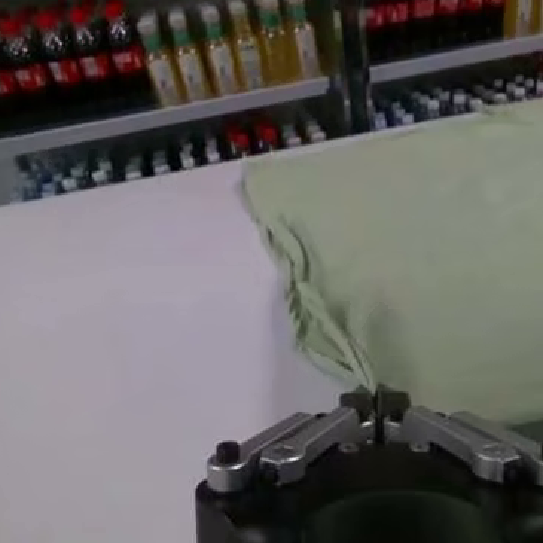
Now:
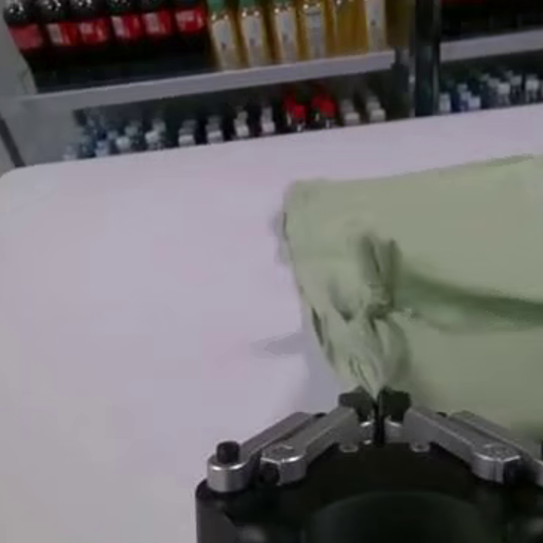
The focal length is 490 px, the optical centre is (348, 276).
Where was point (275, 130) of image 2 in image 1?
[221, 158]
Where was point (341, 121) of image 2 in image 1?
[284, 145]
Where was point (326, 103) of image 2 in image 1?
[268, 130]
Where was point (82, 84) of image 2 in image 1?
[23, 129]
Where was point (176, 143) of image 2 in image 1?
[124, 179]
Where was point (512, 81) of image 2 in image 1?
[441, 96]
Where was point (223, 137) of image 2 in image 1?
[171, 169]
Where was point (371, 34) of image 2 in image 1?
[304, 63]
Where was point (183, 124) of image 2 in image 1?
[129, 161]
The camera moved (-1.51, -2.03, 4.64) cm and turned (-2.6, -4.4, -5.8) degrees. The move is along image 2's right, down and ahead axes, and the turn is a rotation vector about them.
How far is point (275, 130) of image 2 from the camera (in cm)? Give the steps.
Same point in image 1: (221, 158)
Lens distortion: small
Without the rotation = (221, 158) rotated by (2.6, 4.4, 5.8) degrees = (273, 126)
Parallax in y = 126 - 130 = -4 px, too small to triangulate
Depth by eye ≈ 129.1 cm
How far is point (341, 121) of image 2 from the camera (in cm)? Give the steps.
Same point in image 1: (284, 145)
Lens distortion: small
Without the rotation = (284, 145) rotated by (2.6, 4.4, 5.8) degrees = (336, 118)
Parallax in x = 336 - 341 = -5 px, too small to triangulate
Depth by eye ≈ 133.3 cm
